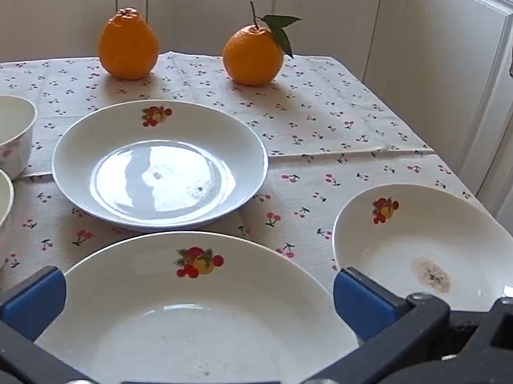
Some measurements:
What sign is the orange seen at <127, 46>'s horizontal offset from centre if leftward counts as positive, positive or negative?
=> Positive
Looking at this photo directly, which side of the picture is the orange seen at <127, 46> on, left or right?
=> Left
Going by the picture, should the white plate seen at <148, 165> be shifted left or right to make it more off-centre?
=> Left
